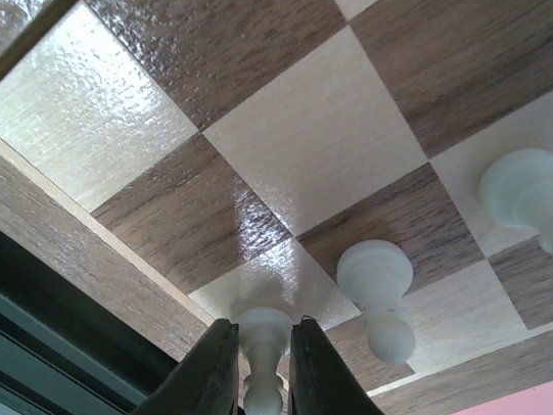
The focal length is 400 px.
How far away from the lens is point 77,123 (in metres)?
0.07

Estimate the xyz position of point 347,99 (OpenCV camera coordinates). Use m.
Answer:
(0.012, -0.019, 0.069)

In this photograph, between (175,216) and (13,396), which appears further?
(13,396)

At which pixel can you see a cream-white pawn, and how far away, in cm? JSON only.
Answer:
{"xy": [264, 365], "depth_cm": 9.0}

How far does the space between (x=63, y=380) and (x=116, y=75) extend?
0.478 feet

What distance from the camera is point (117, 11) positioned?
0.06 metres

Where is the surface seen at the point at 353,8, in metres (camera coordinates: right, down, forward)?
(0.012, -0.030, 0.061)

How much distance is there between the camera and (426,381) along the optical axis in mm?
115

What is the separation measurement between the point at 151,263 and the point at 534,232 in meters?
0.08

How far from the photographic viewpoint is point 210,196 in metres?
0.08

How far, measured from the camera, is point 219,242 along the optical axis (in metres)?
0.09

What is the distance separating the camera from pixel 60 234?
0.278ft

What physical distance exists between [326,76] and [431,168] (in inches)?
1.08

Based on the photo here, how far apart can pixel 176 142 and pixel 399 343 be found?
0.05m

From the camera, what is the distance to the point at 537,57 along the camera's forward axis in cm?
6.5

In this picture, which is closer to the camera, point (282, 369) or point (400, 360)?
point (400, 360)

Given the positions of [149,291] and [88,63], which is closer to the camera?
[88,63]

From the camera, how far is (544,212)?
6.9 cm
